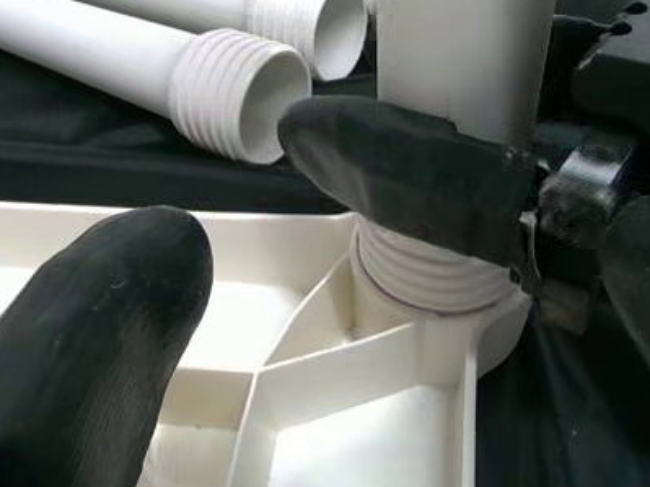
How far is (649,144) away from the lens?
11.5 cm

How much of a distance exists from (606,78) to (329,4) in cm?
18.2

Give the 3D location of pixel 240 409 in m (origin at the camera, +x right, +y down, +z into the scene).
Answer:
(-0.021, 0.041, 0.168)

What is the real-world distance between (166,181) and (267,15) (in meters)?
0.08

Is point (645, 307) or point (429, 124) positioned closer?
point (645, 307)

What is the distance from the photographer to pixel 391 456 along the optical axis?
0.16 m

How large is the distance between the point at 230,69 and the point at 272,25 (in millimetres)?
48

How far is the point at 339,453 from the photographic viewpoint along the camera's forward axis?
0.17 metres

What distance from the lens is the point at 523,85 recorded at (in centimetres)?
12.2

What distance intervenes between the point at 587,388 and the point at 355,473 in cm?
6.5

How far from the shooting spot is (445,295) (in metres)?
0.16

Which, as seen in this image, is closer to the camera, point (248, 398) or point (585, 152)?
point (585, 152)

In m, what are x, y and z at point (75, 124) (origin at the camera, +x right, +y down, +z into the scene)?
(-0.101, -0.049, 0.270)

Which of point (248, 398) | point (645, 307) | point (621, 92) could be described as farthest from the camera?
point (248, 398)

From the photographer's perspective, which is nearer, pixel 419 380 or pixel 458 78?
pixel 458 78

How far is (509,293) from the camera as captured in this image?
6.52 inches

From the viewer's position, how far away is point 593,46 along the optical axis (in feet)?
0.39

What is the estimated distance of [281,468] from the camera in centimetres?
16.5

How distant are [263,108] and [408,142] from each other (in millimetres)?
123

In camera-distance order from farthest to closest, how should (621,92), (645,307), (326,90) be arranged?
(326,90) > (621,92) > (645,307)

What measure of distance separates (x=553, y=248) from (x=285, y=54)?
0.14 m

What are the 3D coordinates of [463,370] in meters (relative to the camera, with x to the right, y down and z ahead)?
(0.035, 0.032, 0.169)

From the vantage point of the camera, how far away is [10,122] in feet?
0.89
